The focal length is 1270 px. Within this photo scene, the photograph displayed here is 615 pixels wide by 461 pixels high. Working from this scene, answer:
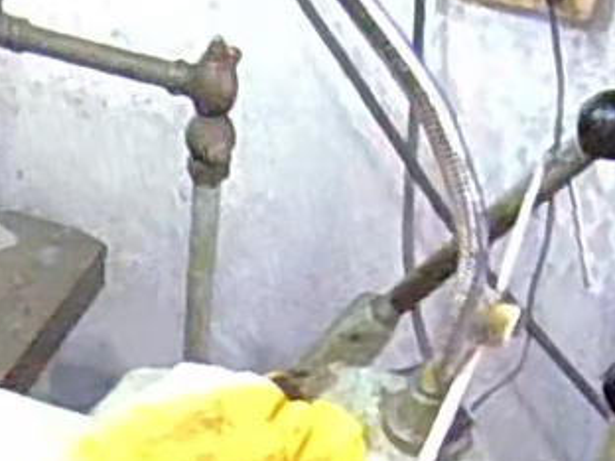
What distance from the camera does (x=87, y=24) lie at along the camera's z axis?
4.038 ft

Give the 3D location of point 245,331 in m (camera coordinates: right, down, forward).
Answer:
(-0.067, 0.108, 1.351)

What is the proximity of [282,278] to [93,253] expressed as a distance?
322 mm

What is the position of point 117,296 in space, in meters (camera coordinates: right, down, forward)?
(-0.211, 0.073, 1.397)

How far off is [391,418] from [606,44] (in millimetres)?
577

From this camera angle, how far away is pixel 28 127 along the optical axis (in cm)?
130.2

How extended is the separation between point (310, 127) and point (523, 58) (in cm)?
22.1

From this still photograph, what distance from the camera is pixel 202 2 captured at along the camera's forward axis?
1.19 metres

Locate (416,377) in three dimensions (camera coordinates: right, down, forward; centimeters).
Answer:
(4.9, 6.6, 57.4)

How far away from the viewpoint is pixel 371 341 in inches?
28.32

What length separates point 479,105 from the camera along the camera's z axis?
3.671ft

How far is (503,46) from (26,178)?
21.36 inches

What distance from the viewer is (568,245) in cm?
119.6

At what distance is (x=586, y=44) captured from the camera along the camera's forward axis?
3.464 feet

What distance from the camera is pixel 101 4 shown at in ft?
4.00

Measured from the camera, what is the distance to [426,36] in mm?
1094
